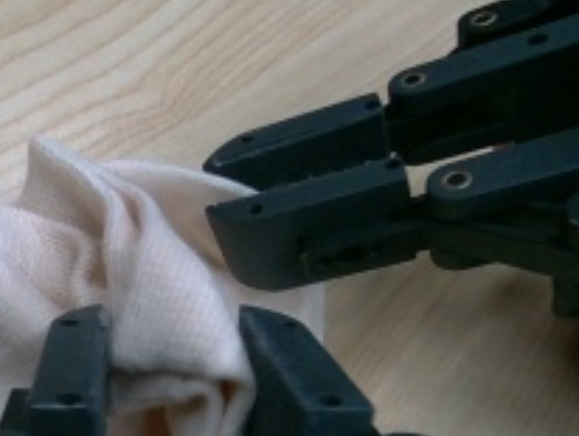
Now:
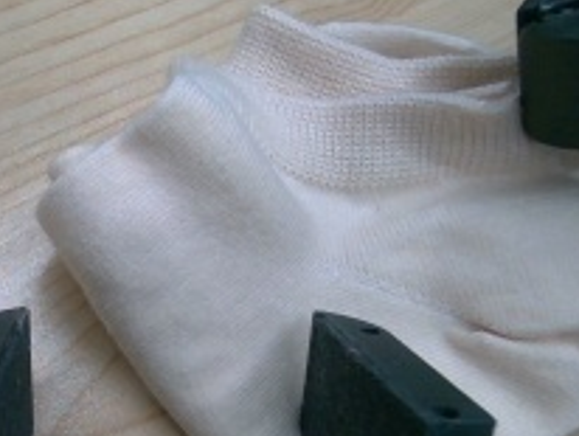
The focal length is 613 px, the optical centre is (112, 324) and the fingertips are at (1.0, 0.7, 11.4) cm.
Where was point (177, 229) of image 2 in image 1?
out of view
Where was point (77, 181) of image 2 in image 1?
out of view
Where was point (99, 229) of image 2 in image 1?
out of view
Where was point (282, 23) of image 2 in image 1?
[68, 163]
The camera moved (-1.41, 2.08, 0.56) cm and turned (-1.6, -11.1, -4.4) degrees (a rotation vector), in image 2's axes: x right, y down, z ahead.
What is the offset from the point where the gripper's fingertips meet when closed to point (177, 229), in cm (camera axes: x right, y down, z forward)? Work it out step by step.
Same point in image 1: out of view, so can't triangulate
Estimated depth: about 9.4 cm
Right of the camera = (x - centre x) * depth / focal length = (177 - 112) * 9.4 / 613 = 1.0 cm
Down from the camera = (y - centre y) * depth / focal length = (229 - 324) * 9.4 / 613 = -1.5 cm
From the fingertips = (right, down, depth) - fingertips = (1.0, -1.5, 9.4) - (1.0, 0.7, 11.4) = (0.0, -2.2, -2.0) cm
Would the fingertips close on that exact spot? no
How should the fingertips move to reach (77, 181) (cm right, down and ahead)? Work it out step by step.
Same point in image 1: out of view, so can't triangulate
Estimated depth: about 9.0 cm
Right of the camera = (x - centre x) * depth / focal length = (77 - 112) * 9.0 / 613 = -0.5 cm
Down from the camera = (y - centre y) * depth / focal length = (181 - 324) * 9.0 / 613 = -2.1 cm
From the fingertips = (right, down, depth) - fingertips = (-0.5, -2.1, 9.0) - (1.0, 0.7, 11.4) = (-1.5, -2.8, -2.4) cm
Would the fingertips close on that exact spot? no
